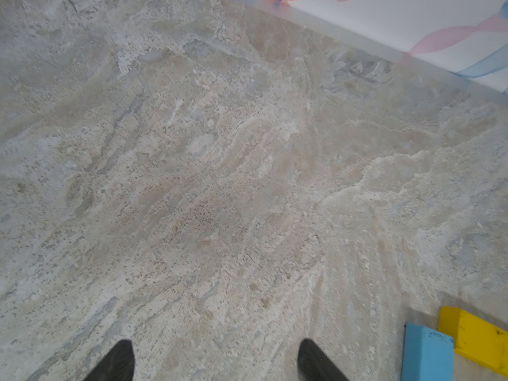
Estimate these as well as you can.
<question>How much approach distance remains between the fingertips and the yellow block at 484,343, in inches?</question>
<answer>2.6 inches</answer>
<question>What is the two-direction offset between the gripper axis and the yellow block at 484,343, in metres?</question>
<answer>right by 0.209 metres / down by 0.087 metres</answer>
